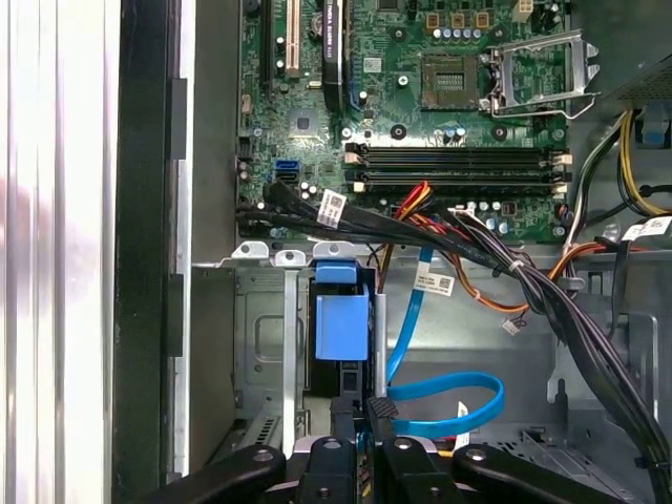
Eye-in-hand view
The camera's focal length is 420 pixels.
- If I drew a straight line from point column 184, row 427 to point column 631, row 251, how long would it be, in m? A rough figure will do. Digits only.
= 0.24
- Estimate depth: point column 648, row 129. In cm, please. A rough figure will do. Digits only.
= 31
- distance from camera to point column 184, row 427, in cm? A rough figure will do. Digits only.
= 16
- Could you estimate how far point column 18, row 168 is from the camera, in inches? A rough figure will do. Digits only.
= 13
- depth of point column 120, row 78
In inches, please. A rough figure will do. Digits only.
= 6
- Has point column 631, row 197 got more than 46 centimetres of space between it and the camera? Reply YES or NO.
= NO
